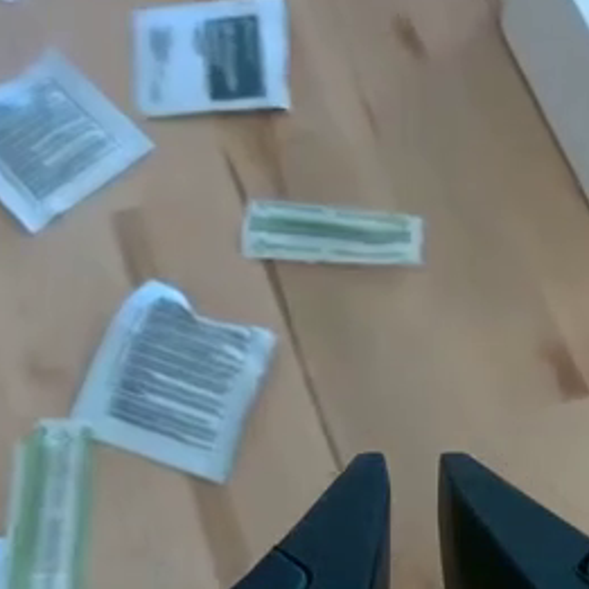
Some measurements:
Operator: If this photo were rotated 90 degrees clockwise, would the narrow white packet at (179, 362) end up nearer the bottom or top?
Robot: Top
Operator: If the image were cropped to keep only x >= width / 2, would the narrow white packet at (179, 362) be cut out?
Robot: Yes
